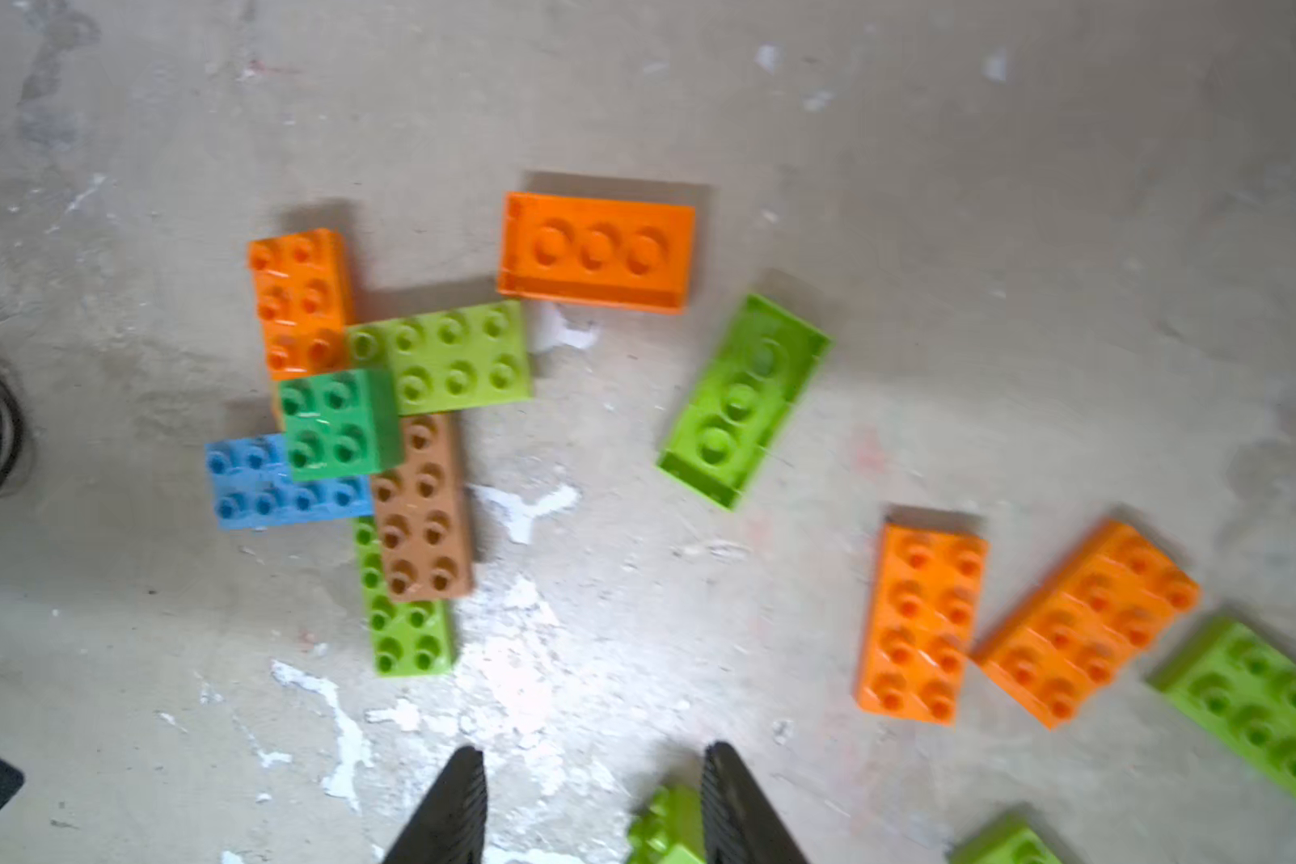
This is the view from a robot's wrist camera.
How far into the scene is the orange brick at (1117,594), counting from the camera, in mm?
=> Approx. 180 mm
what length is the orange plate at (584,250)
Use mm.
=> Approx. 64 mm
What's the z-distance of the orange plate at (584,250) from the camera, in mm?
=> Approx. 186 mm
